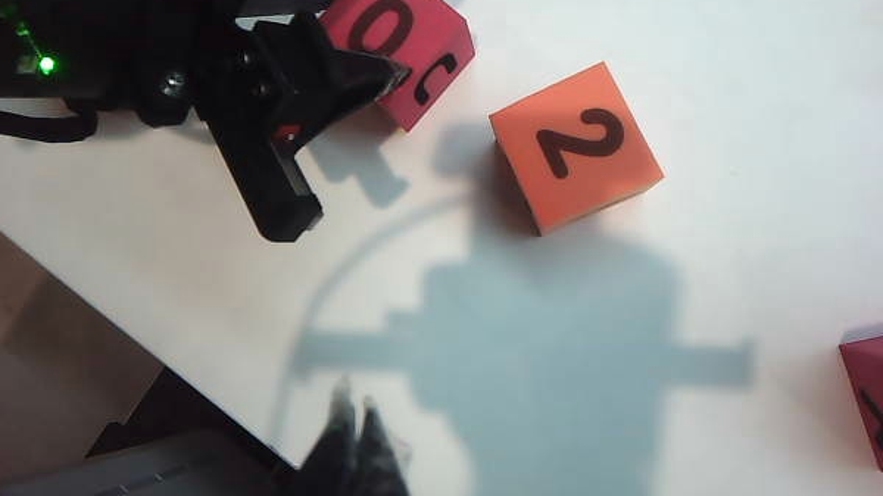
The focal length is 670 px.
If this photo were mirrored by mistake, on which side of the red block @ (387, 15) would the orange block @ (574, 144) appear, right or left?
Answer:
left
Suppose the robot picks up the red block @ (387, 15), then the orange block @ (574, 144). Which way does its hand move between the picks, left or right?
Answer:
right
